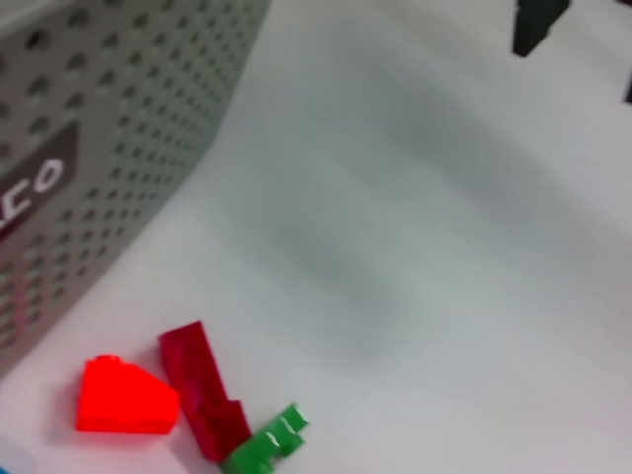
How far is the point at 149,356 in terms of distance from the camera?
223 millimetres

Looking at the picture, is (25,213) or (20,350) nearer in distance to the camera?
(25,213)

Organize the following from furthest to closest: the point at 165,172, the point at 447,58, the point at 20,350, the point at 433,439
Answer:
the point at 447,58
the point at 433,439
the point at 165,172
the point at 20,350

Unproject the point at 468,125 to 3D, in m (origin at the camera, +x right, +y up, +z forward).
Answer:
(0.101, 0.073, 0.385)

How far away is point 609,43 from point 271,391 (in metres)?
0.48

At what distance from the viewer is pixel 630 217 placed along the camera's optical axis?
1.297ft

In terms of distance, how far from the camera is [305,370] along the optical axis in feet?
0.80

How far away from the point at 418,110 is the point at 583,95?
173mm

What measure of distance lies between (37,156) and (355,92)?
0.26 metres

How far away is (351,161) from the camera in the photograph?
32.5cm

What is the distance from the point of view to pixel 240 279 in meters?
0.26

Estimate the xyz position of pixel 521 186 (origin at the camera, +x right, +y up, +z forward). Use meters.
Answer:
(0.130, 0.034, 0.370)

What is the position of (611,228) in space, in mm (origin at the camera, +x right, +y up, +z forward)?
(189, 8, 380)

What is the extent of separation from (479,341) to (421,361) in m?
0.04

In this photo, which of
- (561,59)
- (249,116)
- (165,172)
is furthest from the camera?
(561,59)

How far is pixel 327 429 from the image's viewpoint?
23.3cm

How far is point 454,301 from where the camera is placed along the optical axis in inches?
11.64

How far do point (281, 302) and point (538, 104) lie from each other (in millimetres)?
278

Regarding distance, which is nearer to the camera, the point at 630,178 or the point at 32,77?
the point at 32,77

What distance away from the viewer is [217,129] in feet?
0.90

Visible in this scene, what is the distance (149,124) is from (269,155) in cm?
13.7

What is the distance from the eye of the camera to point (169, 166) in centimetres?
21.8

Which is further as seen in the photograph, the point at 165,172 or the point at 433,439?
the point at 433,439
